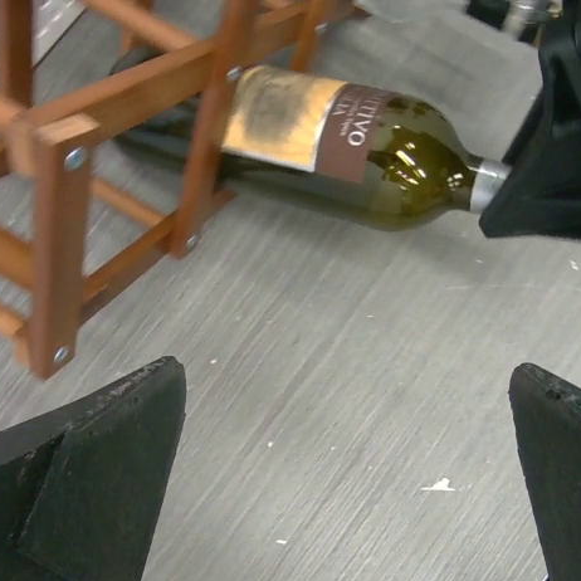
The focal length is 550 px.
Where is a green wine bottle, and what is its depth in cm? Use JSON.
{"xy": [348, 150], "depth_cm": 26.7}
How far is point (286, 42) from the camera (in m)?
0.321
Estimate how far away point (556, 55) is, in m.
0.181
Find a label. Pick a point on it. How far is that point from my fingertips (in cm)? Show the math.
Where the fingertips would meet: pixel (345, 370), depth ≈ 14.9 cm
Label: pixel (304, 116), depth ≈ 27.1 cm
Forward = object depth − fingertip depth = 27.1 − 14.9 = 12.2 cm
Right of the fingertips ≈ -2.2 cm
Down from the fingertips ≈ -11.2 cm
Straight-line distance = √(forward² + right² + down²) = √(12.2² + (-2.2)² + (-11.2)²) = 16.7 cm
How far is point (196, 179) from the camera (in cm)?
28.2
